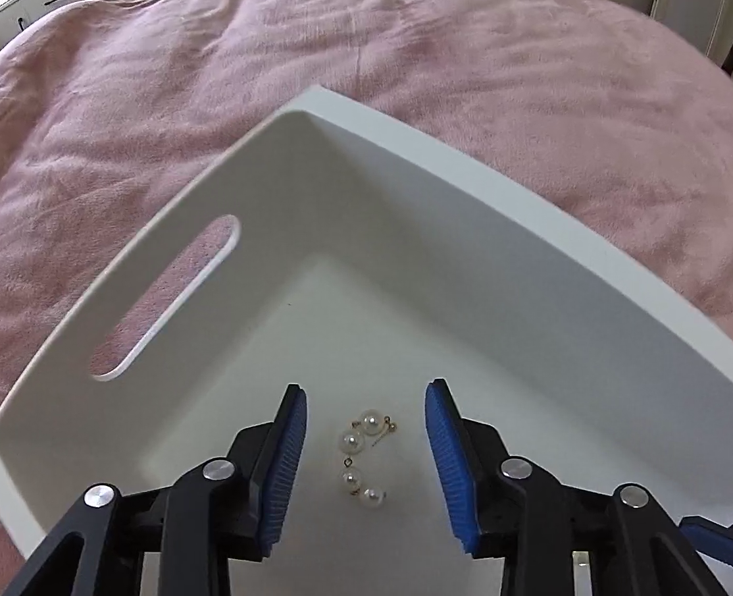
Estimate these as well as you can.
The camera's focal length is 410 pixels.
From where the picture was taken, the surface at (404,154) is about 4.7 inches away.
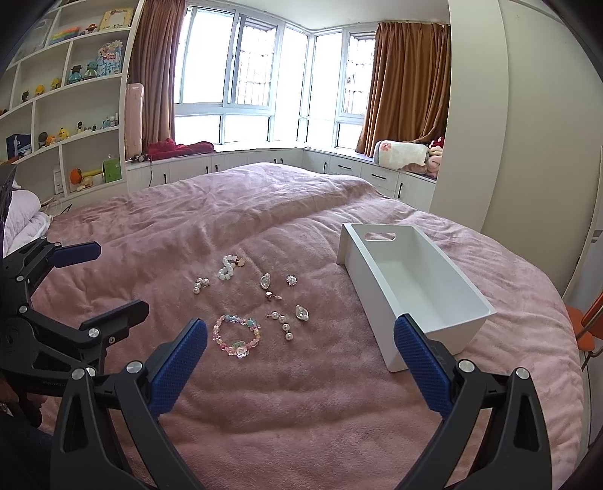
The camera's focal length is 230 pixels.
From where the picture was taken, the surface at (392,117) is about 75.9 inches away.
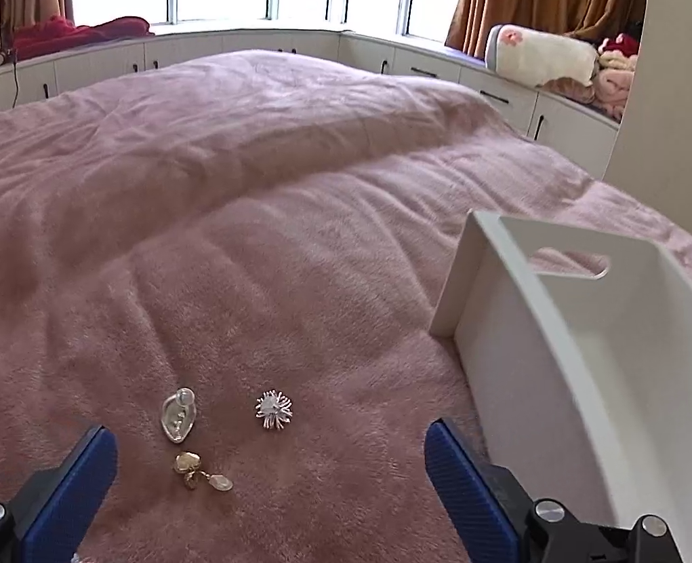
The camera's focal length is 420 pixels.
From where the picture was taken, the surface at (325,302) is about 10.6 inches away.
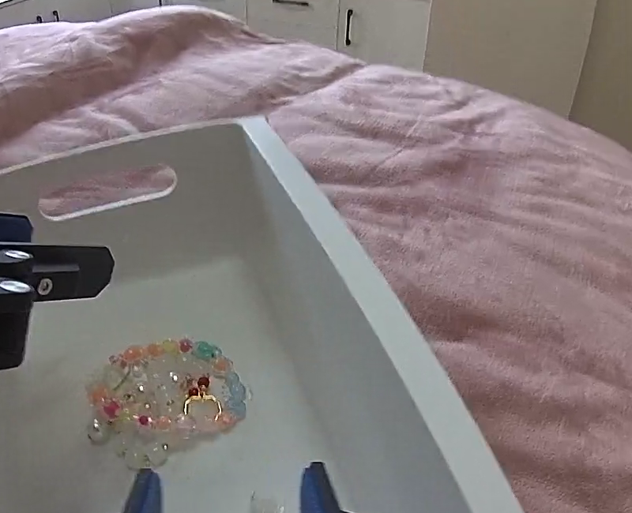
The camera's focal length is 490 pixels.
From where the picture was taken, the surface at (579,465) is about 8.2 inches away.
